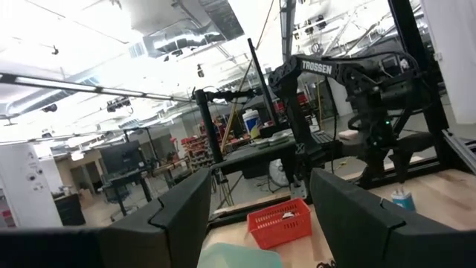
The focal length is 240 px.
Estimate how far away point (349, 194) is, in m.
0.078
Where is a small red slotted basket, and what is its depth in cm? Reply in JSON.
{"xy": [273, 230], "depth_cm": 55.5}
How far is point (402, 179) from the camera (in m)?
0.510
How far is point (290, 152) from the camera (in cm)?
107.3
